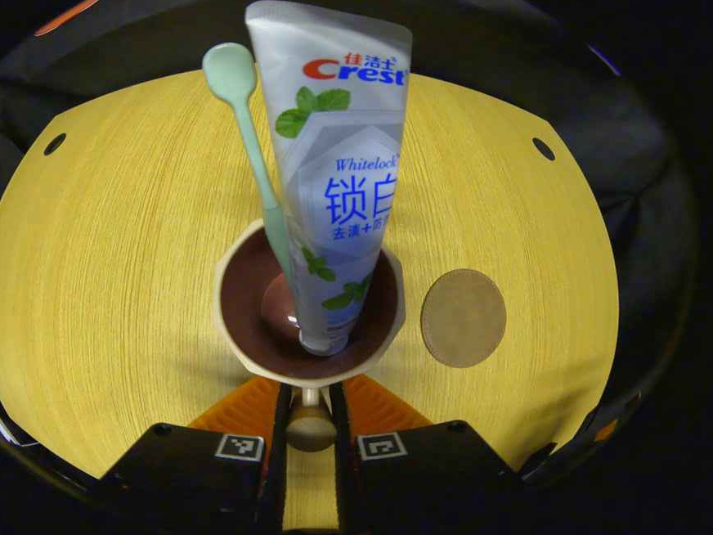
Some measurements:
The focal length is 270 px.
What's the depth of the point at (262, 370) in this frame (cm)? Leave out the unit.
10.3
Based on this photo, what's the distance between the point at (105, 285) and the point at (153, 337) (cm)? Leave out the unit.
8.8
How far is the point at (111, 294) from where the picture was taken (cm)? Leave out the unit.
17.5
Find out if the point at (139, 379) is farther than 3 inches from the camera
Yep
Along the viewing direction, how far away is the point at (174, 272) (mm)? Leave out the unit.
196
